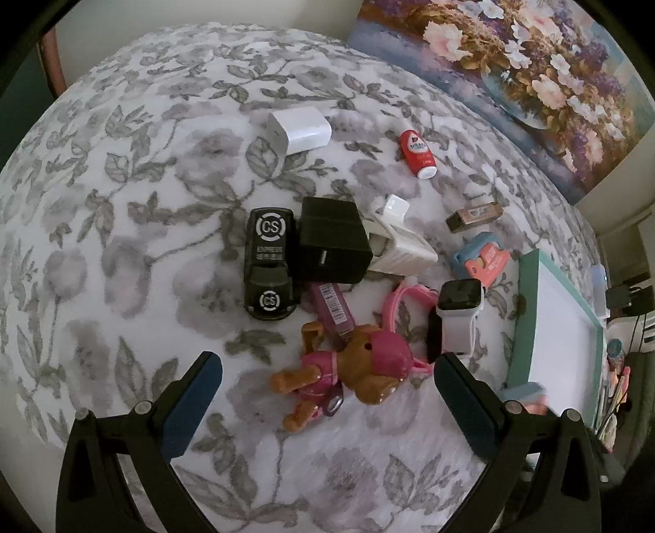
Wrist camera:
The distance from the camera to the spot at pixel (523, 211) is 10.4 inches.
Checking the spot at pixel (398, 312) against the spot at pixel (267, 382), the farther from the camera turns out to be the spot at pixel (398, 312).
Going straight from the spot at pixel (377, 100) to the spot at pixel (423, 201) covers 6.2 inches.
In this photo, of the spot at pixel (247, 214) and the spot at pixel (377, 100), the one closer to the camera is the spot at pixel (247, 214).
